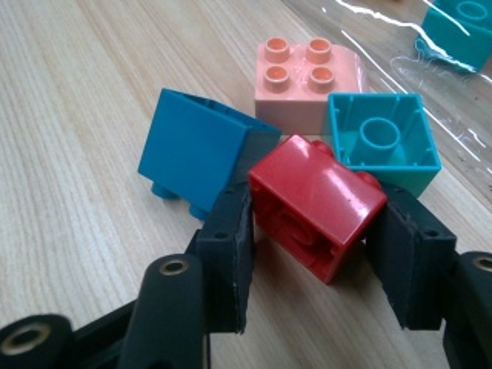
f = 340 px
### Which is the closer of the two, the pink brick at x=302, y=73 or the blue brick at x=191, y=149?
The blue brick is nearer the lens.

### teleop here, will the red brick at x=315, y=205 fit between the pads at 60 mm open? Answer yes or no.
yes

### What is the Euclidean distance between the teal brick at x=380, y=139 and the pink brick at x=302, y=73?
It's about 38 mm.

